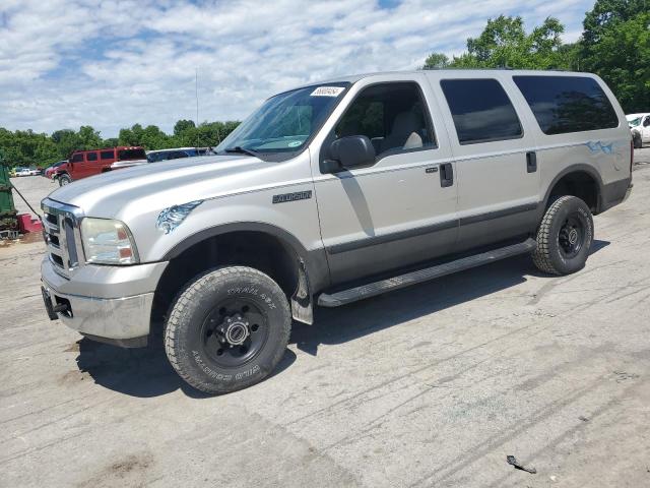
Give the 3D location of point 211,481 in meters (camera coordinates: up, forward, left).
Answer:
(-1.17, 2.65, 0.56)

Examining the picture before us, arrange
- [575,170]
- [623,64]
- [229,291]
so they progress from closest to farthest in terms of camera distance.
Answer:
[229,291]
[575,170]
[623,64]

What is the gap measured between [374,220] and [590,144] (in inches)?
115

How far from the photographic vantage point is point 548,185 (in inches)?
204

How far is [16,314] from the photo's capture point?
5.68 metres

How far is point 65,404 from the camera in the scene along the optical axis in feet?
11.8

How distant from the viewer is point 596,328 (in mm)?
4109

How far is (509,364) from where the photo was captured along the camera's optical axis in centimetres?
364

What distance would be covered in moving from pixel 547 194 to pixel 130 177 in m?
3.83

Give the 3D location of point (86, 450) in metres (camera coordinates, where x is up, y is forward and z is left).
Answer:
(-1.16, 3.01, 1.34)

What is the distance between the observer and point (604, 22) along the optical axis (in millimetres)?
60156

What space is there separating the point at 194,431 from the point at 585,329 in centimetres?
297

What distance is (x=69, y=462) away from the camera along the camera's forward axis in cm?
292

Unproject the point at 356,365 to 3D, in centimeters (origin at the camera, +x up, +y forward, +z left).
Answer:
(-86, 381, -23)

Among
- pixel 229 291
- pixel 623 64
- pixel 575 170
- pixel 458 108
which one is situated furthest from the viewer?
pixel 623 64

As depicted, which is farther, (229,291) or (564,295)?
(564,295)

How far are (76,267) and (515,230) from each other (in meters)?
3.75

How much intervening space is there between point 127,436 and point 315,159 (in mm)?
2130

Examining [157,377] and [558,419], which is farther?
[157,377]

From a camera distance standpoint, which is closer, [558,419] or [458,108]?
[558,419]

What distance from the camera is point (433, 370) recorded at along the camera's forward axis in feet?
11.9

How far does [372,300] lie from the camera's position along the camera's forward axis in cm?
529

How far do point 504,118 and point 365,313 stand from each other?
7.19 ft
